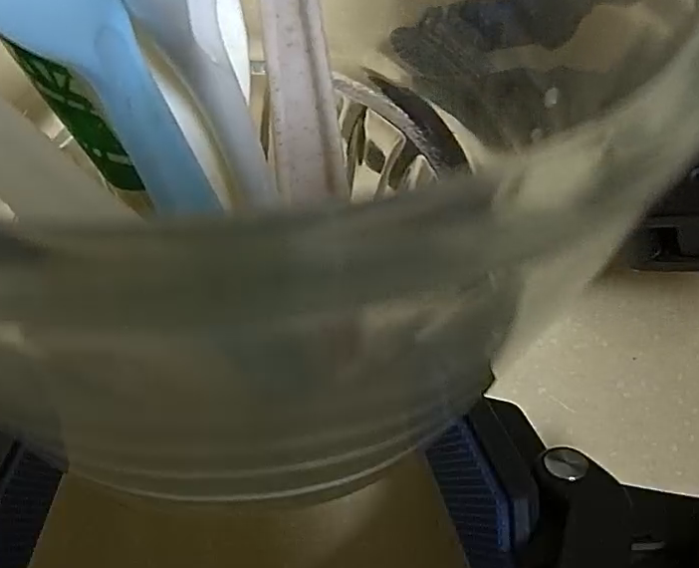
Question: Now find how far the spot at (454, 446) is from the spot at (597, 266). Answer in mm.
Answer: roughly 74 millimeters

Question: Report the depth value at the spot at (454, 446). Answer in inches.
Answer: roughly 3.7 inches

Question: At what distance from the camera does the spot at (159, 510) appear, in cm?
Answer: roughly 11.2 centimeters

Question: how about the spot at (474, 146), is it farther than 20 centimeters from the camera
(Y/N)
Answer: N

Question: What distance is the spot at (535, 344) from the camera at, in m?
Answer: roughly 0.140 meters

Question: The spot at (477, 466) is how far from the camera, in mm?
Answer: roughly 85 millimeters

